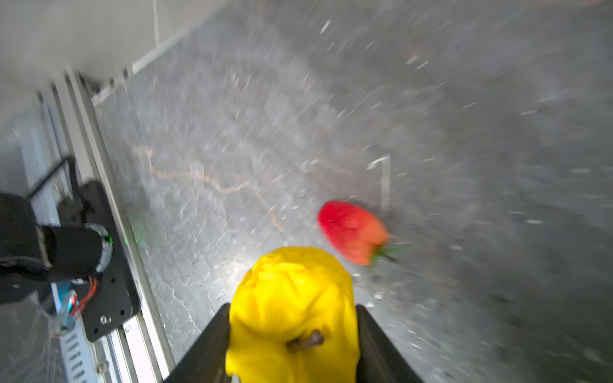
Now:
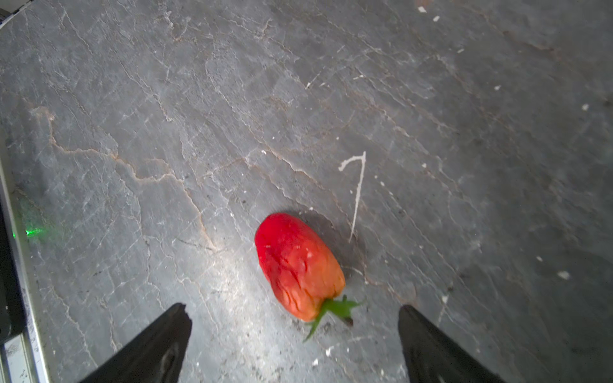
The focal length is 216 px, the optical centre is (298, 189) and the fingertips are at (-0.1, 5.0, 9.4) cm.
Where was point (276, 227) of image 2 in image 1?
[334, 207]
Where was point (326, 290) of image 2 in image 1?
[378, 240]
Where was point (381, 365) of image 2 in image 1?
[419, 301]
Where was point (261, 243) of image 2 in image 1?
[324, 219]
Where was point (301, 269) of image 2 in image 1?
[360, 227]
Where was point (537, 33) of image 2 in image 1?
[489, 70]
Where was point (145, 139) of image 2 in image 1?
[224, 161]
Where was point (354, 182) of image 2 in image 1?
[379, 176]
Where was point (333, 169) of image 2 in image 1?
[364, 169]
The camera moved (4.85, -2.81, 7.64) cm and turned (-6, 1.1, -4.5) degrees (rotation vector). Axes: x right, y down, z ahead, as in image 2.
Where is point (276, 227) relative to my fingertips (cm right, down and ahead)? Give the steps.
Match in image 1: (334, 207)
Lens distortion: small
With the camera's turn undone = (334, 207) rotated by (6, -1.1, 4.5) degrees = (329, 187)
Parallax in x = 329 - 276 = 53 px
Pixels from centre = 329 - 298 = 31 px
Depth = (focal length * move right - pixels from centre * move ahead) / parallax = (216 * 4.85 - 31 * 7.64) / 53 = (1047.6 - 236.84) / 53 = 810.76 / 53 = 15.3 cm
Right of the camera: about -1.6 cm
Down from the camera: about 2.5 cm
From the fingertips = (right, down, depth) - fingertips = (-1.6, 2.5, 15.3) - (-0.1, 5.0, 9.4) = (-1.5, -2.5, 5.9) cm
Would closing now pinch that exact spot? no
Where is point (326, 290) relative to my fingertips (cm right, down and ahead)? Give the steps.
Match in image 1: (378, 240)
Lens distortion: small
With the camera's turn undone = (378, 240) rotated by (6, -1.1, 4.5) degrees = (369, 222)
Parallax in y = 222 - 290 = -68 px
Pixels from centre = 222 - 189 = 33 px
Depth = (focal length * move down - pixels from centre * move ahead) / parallax = (216 * (-2.81) - 33 * 7.64) / (-68) = (-606.96 - 252.12) / (-68) = -859.08 / (-68) = 12.6 cm
Right of the camera: about 1.6 cm
Down from the camera: about 5.5 cm
From the fingertips = (right, down, depth) - fingertips = (1.6, 5.5, 12.6) - (-0.1, 5.0, 9.4) = (1.7, 0.5, 3.2) cm
Would closing now pinch that exact spot? no
